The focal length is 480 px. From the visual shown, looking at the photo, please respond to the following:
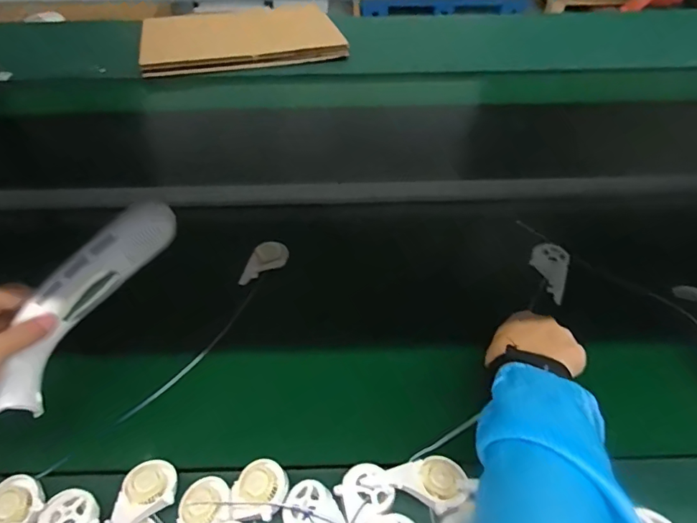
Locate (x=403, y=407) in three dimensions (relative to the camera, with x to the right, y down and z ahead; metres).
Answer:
(0.057, 0.153, 0.509)

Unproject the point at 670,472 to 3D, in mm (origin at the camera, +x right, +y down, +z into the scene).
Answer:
(298, 197, 475)

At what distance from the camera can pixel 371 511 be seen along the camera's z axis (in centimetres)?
39.6

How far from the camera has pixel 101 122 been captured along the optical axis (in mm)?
1034

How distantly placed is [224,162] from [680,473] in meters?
0.996

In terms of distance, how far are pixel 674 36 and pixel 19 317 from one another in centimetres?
152.1

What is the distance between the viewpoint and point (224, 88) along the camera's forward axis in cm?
105.8

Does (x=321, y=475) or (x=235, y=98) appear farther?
(x=235, y=98)

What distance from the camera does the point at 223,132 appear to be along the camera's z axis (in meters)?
1.097

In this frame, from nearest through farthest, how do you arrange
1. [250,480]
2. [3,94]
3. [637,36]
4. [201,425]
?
[250,480] → [201,425] → [3,94] → [637,36]

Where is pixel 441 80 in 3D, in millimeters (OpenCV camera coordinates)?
(202, -401, 1083)

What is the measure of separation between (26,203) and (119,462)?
0.505 meters

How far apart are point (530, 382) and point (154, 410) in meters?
0.362

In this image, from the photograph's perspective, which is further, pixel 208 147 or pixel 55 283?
pixel 208 147

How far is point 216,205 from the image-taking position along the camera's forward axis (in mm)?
735

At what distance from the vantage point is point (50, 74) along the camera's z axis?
100.7 cm

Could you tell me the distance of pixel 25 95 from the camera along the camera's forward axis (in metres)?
0.976

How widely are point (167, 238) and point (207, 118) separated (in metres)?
0.747

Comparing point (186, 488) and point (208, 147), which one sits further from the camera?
point (208, 147)

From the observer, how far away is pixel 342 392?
52.4 centimetres

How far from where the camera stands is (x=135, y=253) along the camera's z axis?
15.90 inches

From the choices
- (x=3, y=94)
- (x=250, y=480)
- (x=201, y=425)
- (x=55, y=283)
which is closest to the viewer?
(x=55, y=283)

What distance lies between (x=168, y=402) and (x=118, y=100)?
0.805m
